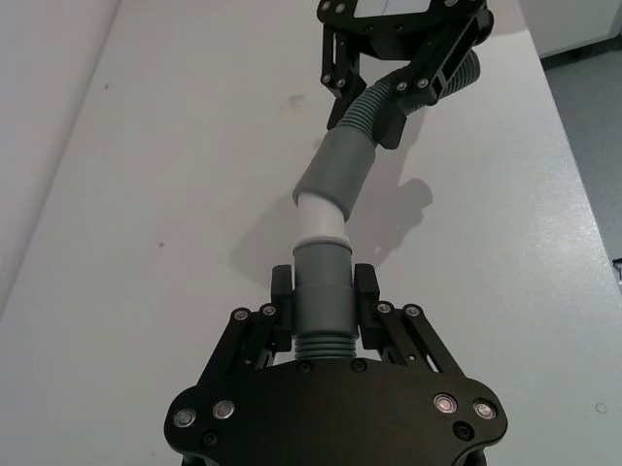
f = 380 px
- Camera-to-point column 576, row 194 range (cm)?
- ~25.7 cm
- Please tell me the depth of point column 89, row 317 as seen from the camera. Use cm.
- ~27.0 cm
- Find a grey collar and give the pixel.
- column 336, row 172
